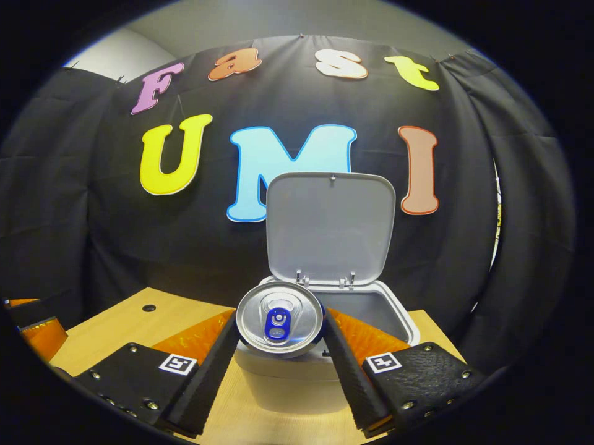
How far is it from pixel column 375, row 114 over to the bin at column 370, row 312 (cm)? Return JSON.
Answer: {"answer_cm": 57.3}
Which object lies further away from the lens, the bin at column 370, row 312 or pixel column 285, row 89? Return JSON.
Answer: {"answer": "pixel column 285, row 89"}
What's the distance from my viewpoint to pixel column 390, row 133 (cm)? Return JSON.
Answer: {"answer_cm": 46.7}
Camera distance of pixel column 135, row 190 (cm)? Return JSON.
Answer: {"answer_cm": 52.1}
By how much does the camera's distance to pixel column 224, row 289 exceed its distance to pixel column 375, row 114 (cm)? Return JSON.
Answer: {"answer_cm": 10.5}
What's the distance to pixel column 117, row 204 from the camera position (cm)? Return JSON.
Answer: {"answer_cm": 52.9}
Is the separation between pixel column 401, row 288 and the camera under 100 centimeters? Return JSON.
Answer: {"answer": true}
